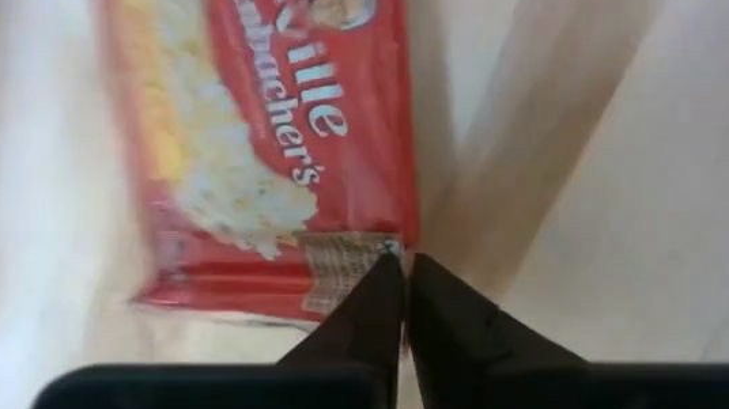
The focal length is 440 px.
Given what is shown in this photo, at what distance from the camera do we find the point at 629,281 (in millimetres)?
113

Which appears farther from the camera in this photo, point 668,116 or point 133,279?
point 133,279

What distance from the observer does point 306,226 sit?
0.443 ft

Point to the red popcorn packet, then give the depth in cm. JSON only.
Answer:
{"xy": [269, 127], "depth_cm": 13.3}

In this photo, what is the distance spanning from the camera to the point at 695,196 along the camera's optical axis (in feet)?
0.347

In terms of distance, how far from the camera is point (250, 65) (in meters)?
0.130

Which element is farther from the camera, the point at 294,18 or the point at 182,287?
the point at 182,287

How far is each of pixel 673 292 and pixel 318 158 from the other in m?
0.100

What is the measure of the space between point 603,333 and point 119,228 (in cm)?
16.9

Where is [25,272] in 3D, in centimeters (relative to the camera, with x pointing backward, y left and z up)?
(-19.3, 15.0, -3.0)

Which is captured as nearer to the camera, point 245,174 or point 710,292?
point 710,292

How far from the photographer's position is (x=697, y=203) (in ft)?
0.348

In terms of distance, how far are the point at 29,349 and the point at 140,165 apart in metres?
0.117

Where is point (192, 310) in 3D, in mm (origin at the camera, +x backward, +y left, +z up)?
(-160, 62, -38)

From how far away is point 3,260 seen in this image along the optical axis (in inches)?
7.74

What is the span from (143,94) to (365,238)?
0.092m

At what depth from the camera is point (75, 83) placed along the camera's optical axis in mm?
167

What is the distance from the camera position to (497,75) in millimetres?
117
